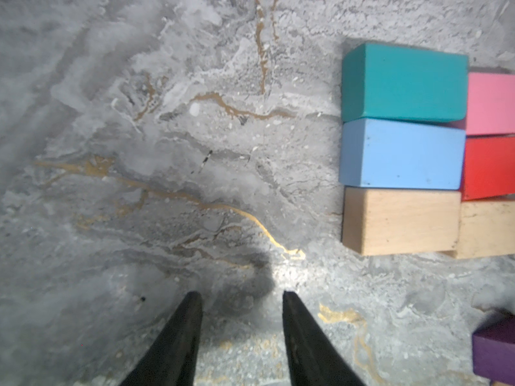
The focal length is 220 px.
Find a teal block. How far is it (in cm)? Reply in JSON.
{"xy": [403, 83], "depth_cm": 9.6}
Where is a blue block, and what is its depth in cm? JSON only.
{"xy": [394, 154], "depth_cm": 9.8}
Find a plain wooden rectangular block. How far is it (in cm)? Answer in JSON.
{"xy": [394, 220], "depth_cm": 10.1}
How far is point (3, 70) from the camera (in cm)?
7.6
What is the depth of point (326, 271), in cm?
11.2
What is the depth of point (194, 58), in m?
0.090
